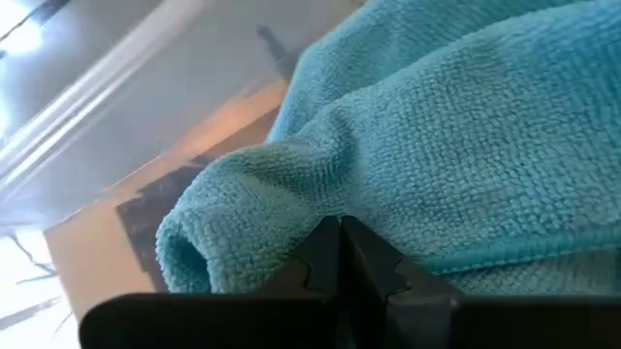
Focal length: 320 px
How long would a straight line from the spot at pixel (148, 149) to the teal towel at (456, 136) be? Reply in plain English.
About 26.0 centimetres, straight-line.
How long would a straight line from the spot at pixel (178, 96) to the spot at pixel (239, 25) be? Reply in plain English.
Looks like 7.9 centimetres.
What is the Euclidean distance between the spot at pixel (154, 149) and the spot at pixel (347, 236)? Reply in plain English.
Roughly 24.1 centimetres in a straight line.
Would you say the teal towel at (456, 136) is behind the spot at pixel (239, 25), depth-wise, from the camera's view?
no
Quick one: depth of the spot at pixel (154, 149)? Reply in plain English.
27.4 centimetres, roughly.
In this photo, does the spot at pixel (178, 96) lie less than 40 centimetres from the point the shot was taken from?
yes
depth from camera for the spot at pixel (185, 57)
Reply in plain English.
I'd estimate 27.0 centimetres.
